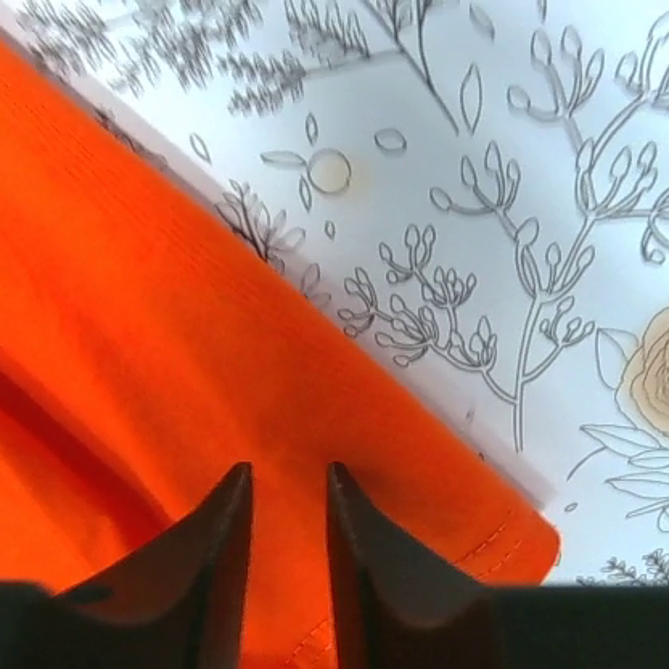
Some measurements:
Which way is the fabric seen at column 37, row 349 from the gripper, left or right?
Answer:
left
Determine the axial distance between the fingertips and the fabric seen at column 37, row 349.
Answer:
2.7 cm
